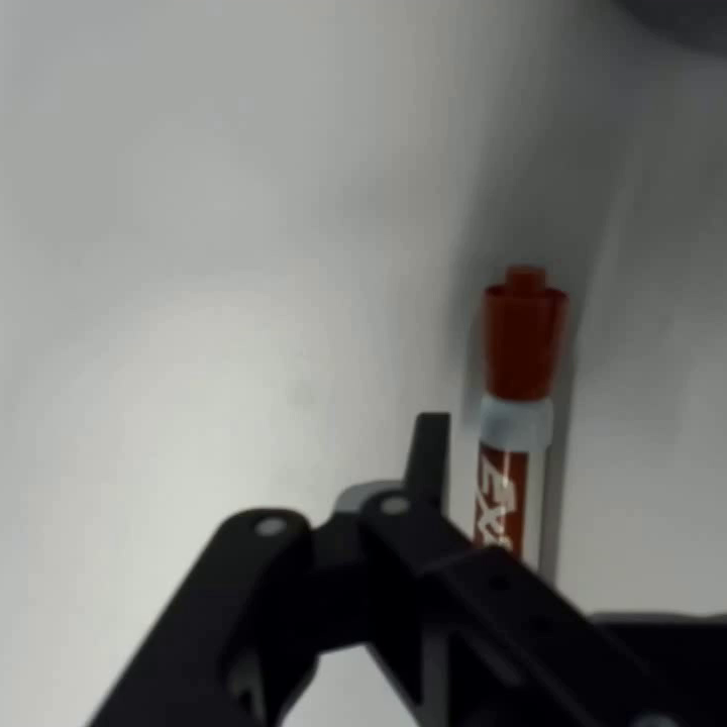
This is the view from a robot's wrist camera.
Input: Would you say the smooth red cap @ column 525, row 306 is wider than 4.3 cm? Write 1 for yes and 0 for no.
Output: 0
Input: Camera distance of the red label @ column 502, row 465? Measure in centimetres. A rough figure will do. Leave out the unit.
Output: 17
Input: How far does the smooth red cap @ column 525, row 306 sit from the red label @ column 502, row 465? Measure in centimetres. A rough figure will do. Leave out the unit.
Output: 4
